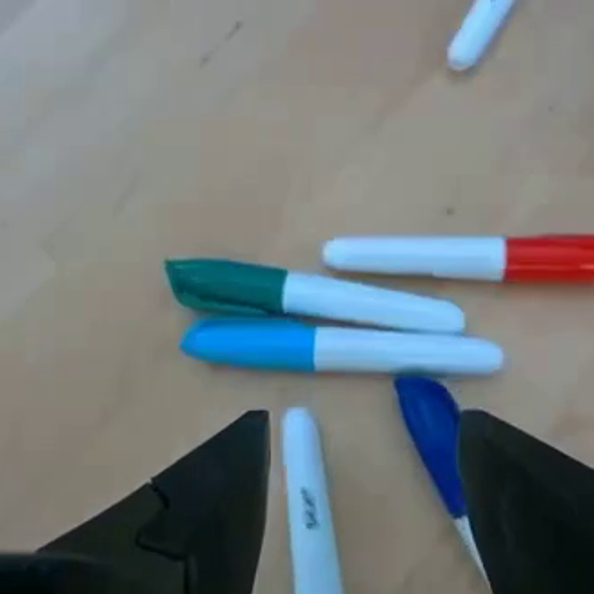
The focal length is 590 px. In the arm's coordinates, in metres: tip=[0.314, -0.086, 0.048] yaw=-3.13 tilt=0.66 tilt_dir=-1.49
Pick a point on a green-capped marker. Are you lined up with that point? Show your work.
Green-capped marker: at (306, 297)
Spot straight below the gripper: (342, 464)
Offset right in the image ≈ -0.008 m
Offset up in the image ≈ 0.045 m
Image right, in the arm's axes = (cos(yaw), sin(yaw)) = (cos(-3.13), sin(-3.13)) = (-1.000, -0.012)
Image up, in the arm's axes = (-sin(yaw), cos(yaw)) = (0.012, -1.000)
Move = offset right * image right + offset up * image up = -0.008 * (-1.000, -0.012) + 0.045 * (0.012, -1.000) = (0.009, -0.045) m
New position = tip + move = (0.314, -0.086) + (0.009, -0.045) = (0.323, -0.131) m
Length of the move = sqrt(0.009^2 + (-0.045)^2) = 0.046 m
Lined up (within 0.02 m)? 0.046 >= 0.02, so no
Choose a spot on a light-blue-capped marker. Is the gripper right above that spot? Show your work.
Light-blue-capped marker: at (331, 349)
Spot straight below the gripper: (342, 464)
Offset right in the image ≈ -0.002 m
Offset up in the image ≈ 0.030 m
Image right, in the arm's axes = (cos(yaw), sin(yaw)) = (cos(-3.13), sin(-3.13)) = (-1.000, -0.012)
Image up, in the arm's axes = (-sin(yaw), cos(yaw)) = (0.012, -1.000)
Move = offset right * image right + offset up * image up = -0.002 * (-1.000, -0.012) + 0.030 * (0.012, -1.000) = (0.002, -0.030) m
New position = tip + move = (0.314, -0.086) + (0.002, -0.030) = (0.316, -0.116) m
Length of the move = sqrt(0.002^2 + (-0.030)^2) = 0.030 m
Lined up (within 0.02 m)? 0.030 >= 0.02, so no
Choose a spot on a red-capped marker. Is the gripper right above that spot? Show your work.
Red-capped marker: at (489, 258)
Spot straight below the gripper: (342, 464)
Offset right in the image ≈ 0.043 m
Offset up in the image ≈ 0.055 m
Image right, in the arm's axes = (cos(yaw), sin(yaw)) = (cos(-3.13), sin(-3.13)) = (-1.000, -0.012)
Image up, in the arm's axes = (-sin(yaw), cos(yaw)) = (0.012, -1.000)
Move = offset right * image right + offset up * image up = 0.043 * (-1.000, -0.012) + 0.055 * (0.012, -1.000) = (-0.042, -0.056) m
New position = tip + move = (0.314, -0.086) + (-0.042, -0.056) = (0.272, -0.142) m
Length of the move = sqrt((-0.042)^2 + (-0.056)^2) = 0.070 m
Lined up (within 0.02 m)? 0.070 >= 0.02, so no
